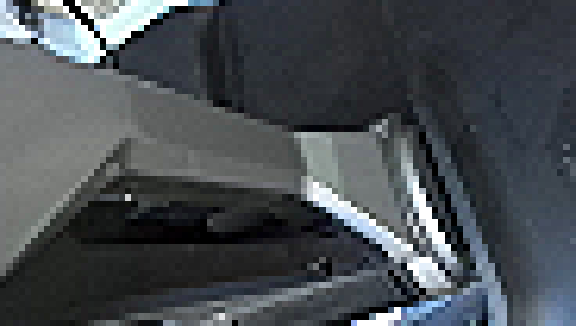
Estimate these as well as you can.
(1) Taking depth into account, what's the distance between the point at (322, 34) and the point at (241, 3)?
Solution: The Euclidean distance from the point at (322, 34) to the point at (241, 3) measures 0.123 metres.
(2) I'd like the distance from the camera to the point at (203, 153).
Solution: The distance from the camera to the point at (203, 153) is 0.195 metres.
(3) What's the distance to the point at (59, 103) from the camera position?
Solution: The camera depth at the point at (59, 103) is 0.140 metres.
